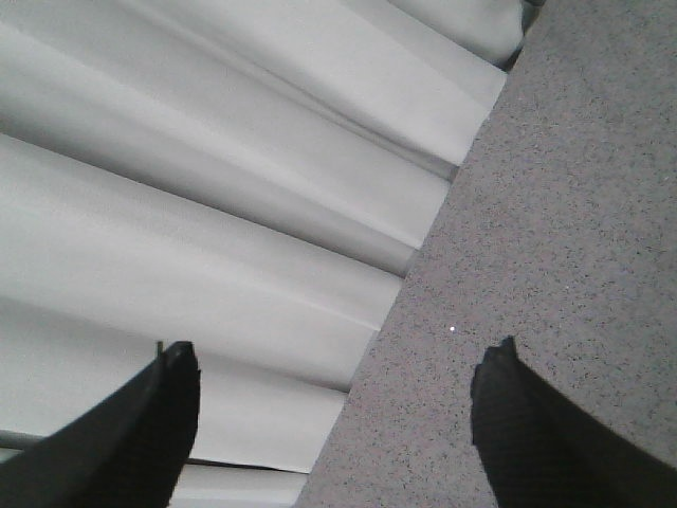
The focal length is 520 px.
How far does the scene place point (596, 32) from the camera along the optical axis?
0.560 m

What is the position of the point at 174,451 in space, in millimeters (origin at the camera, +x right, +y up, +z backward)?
(-31, -41, -98)

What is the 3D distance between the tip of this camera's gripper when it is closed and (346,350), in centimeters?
51.8

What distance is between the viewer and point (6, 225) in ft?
1.379

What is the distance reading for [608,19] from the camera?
55.4 cm

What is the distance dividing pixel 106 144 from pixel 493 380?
1.434ft

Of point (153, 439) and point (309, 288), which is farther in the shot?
point (309, 288)

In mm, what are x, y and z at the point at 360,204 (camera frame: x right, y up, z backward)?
(22, 30, -559)

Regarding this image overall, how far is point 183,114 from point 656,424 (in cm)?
43.9

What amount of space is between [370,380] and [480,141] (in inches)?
12.33

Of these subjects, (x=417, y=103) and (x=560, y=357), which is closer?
(x=560, y=357)

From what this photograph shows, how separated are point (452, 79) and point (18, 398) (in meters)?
0.519

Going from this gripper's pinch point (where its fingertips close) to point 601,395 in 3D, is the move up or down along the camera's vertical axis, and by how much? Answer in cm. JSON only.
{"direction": "down", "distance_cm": 9.6}

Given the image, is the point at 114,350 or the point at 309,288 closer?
the point at 114,350

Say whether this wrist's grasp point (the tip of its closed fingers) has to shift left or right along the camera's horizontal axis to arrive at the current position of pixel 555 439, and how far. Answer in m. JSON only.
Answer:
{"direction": "right", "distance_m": 0.033}

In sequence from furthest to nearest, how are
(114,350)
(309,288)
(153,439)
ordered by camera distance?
(309,288), (114,350), (153,439)

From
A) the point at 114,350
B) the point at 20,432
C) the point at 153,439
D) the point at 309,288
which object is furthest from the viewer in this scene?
the point at 309,288

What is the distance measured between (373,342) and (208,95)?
345mm

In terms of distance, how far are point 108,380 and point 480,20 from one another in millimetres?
571

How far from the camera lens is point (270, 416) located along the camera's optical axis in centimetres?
57.0

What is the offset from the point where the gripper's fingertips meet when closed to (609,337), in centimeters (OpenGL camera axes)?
(22.2, -5.2, -31.4)

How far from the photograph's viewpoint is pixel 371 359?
625 millimetres

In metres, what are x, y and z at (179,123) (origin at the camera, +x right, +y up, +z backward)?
(-0.138, 0.094, -0.450)

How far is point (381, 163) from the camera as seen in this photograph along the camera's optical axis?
575 millimetres

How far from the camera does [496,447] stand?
0.101 meters

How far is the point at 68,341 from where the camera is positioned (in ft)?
1.549

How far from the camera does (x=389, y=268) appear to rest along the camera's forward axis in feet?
2.081
